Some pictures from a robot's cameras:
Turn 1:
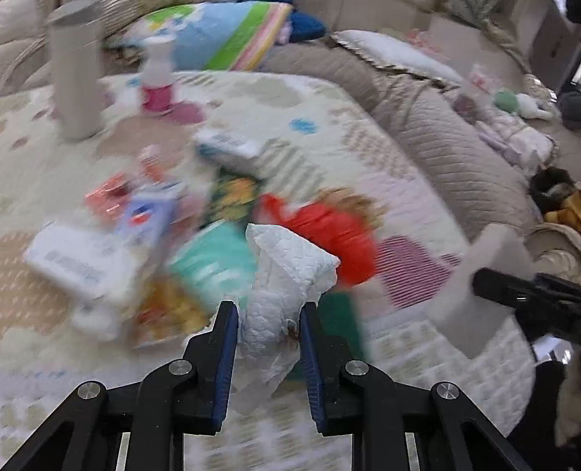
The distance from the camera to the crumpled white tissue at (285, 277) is 0.122 m.
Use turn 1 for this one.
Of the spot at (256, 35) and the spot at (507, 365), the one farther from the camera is the spot at (256, 35).
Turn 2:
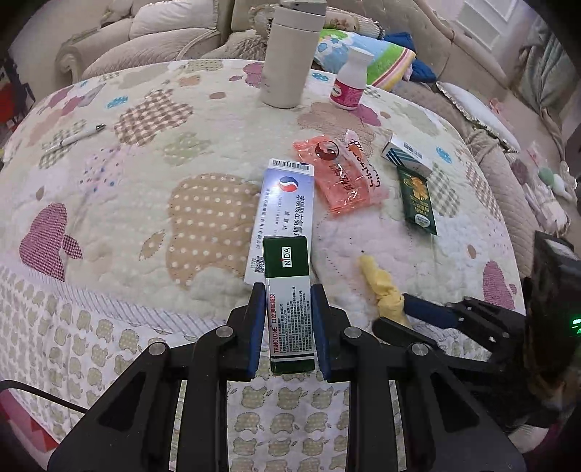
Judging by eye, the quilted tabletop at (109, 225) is 0.162 m from the camera.
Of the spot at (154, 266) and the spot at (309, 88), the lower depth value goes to the spot at (154, 266).
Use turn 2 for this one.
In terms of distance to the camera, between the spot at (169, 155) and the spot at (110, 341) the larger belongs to the spot at (169, 155).
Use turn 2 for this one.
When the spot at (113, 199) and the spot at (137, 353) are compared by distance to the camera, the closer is the spot at (137, 353).
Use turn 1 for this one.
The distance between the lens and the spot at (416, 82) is 1.155 m.
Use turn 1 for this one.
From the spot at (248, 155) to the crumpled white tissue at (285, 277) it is 0.211 m.
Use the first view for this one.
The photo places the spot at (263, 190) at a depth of 0.317 m.
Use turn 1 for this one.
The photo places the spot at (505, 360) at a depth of 0.260 m.
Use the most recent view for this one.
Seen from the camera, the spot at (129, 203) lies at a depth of 0.176 m.
